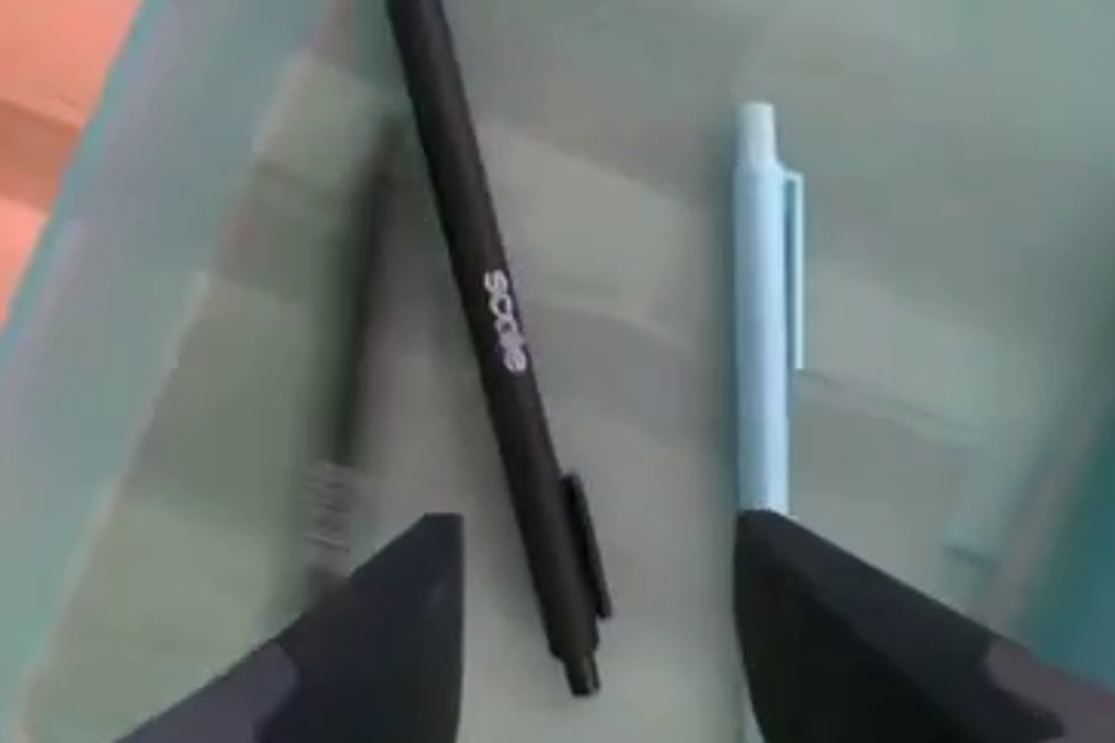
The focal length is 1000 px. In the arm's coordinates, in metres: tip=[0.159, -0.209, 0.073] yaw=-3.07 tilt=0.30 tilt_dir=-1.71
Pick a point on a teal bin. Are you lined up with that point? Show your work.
Teal bin: at (179, 228)
Where the gripper would land: (545, 455)
Error right in the image ≈ -0.067 m
Error up in the image ≈ 0.042 m
Image right, in the arm's axes = (cos(yaw), sin(yaw)) = (cos(-3.07), sin(-3.07)) = (-0.997, -0.072)
Image up, in the arm's axes = (-sin(yaw), cos(yaw)) = (0.072, -0.997)
Move = error right · image right + error up · image up = -0.067 · (-0.997, -0.072) + 0.042 · (0.072, -0.997) = (0.070, -0.037) m
Goal = tip + move = (0.159, -0.209) + (0.070, -0.037) = (0.229, -0.246) m
Distance to move = √(0.070² + (-0.037)²) = 0.079 m
Lined up (within 0.02 m)? 0.079 ≥ 0.02, so no
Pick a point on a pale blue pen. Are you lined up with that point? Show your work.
Pale blue pen: at (763, 354)
Where the gripper would land: (545, 455)
Error right in the image ≈ 0.042 m
Error up in the image ≈ 0.019 m
Image right, in the arm's axes = (cos(yaw), sin(yaw)) = (cos(-3.07), sin(-3.07)) = (-0.997, -0.072)
Image up, in the arm's axes = (-sin(yaw), cos(yaw)) = (0.072, -0.997)
Move = error right · image right + error up · image up = 0.042 · (-0.997, -0.072) + 0.019 · (0.072, -0.997) = (-0.041, -0.022) m
Goal = tip + move = (0.159, -0.209) + (-0.041, -0.022) = (0.118, -0.231) m
Distance to move = √((-0.041)² + (-0.022)²) = 0.047 m
Lined up (within 0.02 m)? 0.047 ≥ 0.02, so no
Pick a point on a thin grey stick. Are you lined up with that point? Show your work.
Thin grey stick: at (345, 428)
Where the gripper would land: (545, 455)
Error right in the image ≈ -0.038 m
Error up in the image ≈ 0.005 m
Image right, in the arm's axes = (cos(yaw), sin(yaw)) = (cos(-3.07), sin(-3.07)) = (-0.997, -0.072)
Image up, in the arm's axes = (-sin(yaw), cos(yaw)) = (0.072, -0.997)
Move = error right · image right + error up · image up = -0.038 · (-0.997, -0.072) + 0.005 · (0.072, -0.997) = (0.038, -0.002) m
Goal = tip + move = (0.159, -0.209) + (0.038, -0.002) = (0.197, -0.211) m
Distance to move = √(0.038² + (-0.002)²) = 0.038 m
Lined up (within 0.02 m)? 0.038 ≥ 0.02, so no
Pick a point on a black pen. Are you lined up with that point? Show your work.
Black pen: at (499, 317)
Where the gripper would land: (545, 455)
Error right in the image ≈ -0.008 m
Error up in the image ≈ 0.026 m
Image right, in the arm's axes = (cos(yaw), sin(yaw)) = (cos(-3.07), sin(-3.07)) = (-0.997, -0.072)
Image up, in the arm's axes = (-sin(yaw), cos(yaw)) = (0.072, -0.997)
Move = error right · image right + error up · image up = -0.008 · (-0.997, -0.072) + 0.026 · (0.072, -0.997) = (0.010, -0.025) m
Goal = tip + move = (0.159, -0.209) + (0.010, -0.025) = (0.169, -0.234) m
Distance to move = √(0.010² + (-0.025)²) = 0.027 m
Lined up (within 0.02 m)? 0.027 ≥ 0.02, so no
